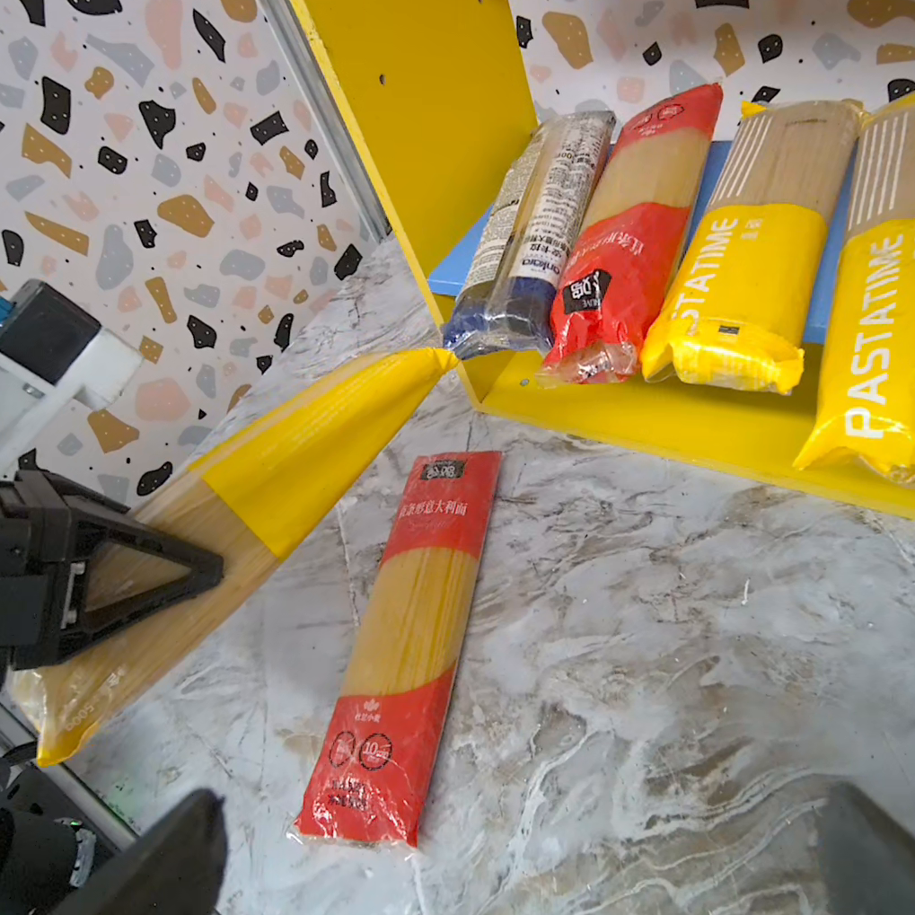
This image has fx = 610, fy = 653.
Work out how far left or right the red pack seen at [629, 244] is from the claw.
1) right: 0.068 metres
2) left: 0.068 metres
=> 1
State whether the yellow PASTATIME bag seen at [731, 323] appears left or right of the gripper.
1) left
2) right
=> 2
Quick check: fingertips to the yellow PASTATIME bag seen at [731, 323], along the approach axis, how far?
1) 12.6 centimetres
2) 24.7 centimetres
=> 2
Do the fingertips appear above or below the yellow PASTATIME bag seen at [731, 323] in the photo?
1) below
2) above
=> 1
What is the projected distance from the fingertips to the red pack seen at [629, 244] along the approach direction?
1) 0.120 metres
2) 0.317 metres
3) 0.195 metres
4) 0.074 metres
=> 2
